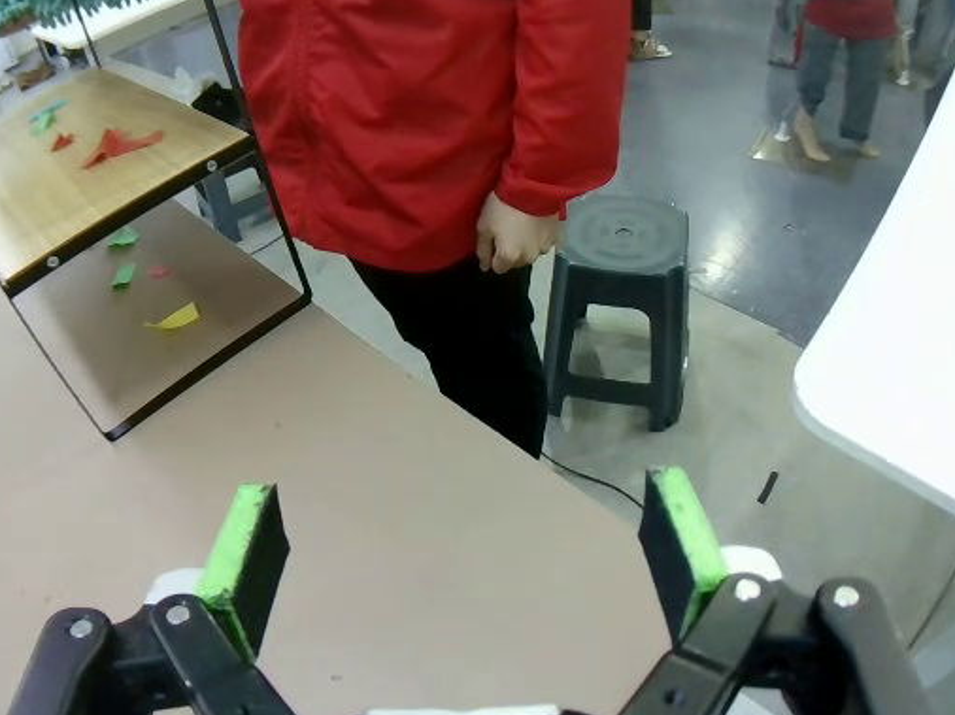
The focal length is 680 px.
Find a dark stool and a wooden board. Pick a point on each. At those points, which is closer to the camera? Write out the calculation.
Dark stool: pixel (619, 257), depth ≈ 127.1 cm
Wooden board: pixel (42, 206), depth ≈ 45.0 cm
Compare the depths: 45.0 < 127.1
Closer to the camera: wooden board
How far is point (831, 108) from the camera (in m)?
2.170
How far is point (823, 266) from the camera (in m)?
1.751
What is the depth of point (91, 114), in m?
0.578
